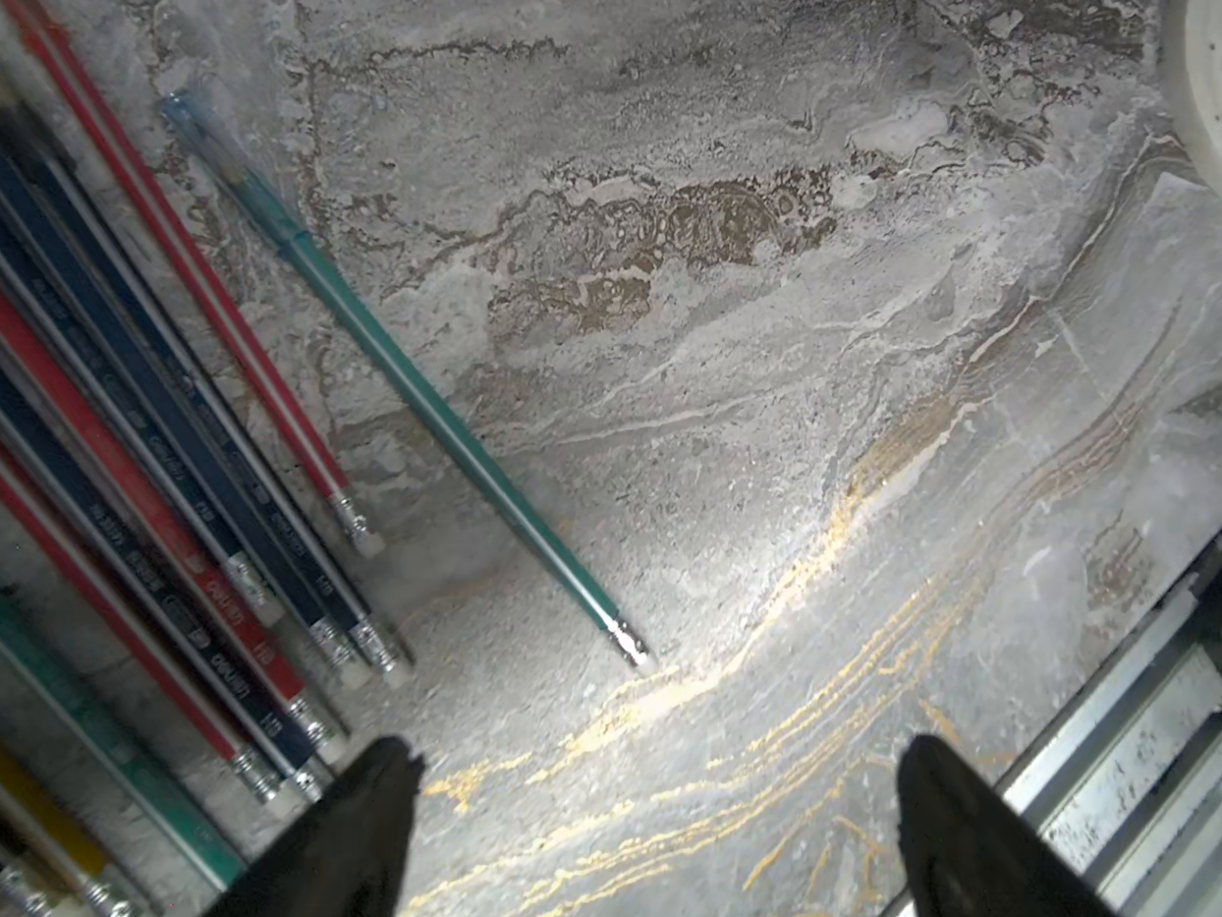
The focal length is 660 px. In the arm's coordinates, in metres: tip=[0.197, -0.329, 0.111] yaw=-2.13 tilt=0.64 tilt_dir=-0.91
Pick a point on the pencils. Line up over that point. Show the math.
Pencils: at (70, 423)
Where the gripper would land: (579, 643)
Error right in the picture: about -0.129 m
Error up in the picture: about 0.056 m
Picture right, in the arm's axes = (cos(yaw), sin(yaw)) = (cos(-2.13), sin(-2.13)) = (-0.531, -0.848)
Picture up, in the arm's axes = (-sin(yaw), cos(yaw)) = (0.848, -0.531)
Move = error right * picture right + error up * picture up = -0.129 * (-0.531, -0.848) + 0.056 * (0.848, -0.531) = (0.116, 0.080) m
New position = tip + move = (0.197, -0.329) + (0.116, 0.080) = (0.313, -0.249) m
Distance to move = sqrt(0.116^2 + 0.080^2) = 0.141 m
Already lined up (within 0.02 m)? 0.141 >= 0.02, so no
